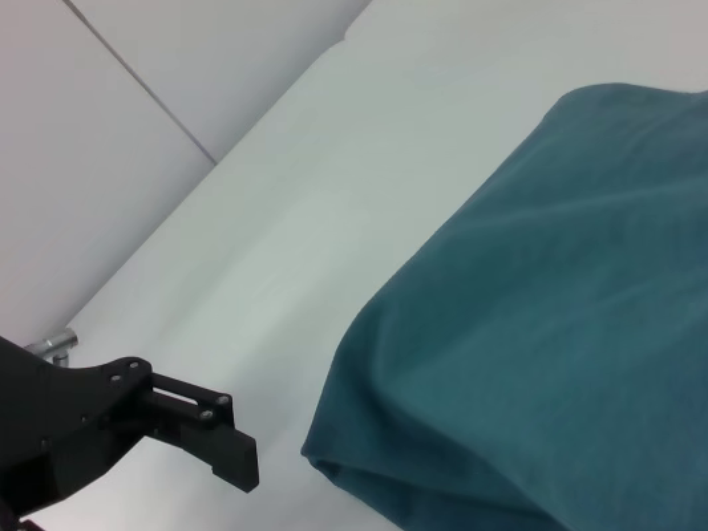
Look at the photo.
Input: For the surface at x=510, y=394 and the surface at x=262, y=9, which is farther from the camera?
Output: The surface at x=262, y=9.
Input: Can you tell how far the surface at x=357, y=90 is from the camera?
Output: 71.3 centimeters.
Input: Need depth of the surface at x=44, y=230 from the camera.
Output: 77.1 centimeters.
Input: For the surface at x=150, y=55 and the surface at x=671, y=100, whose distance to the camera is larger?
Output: The surface at x=150, y=55.
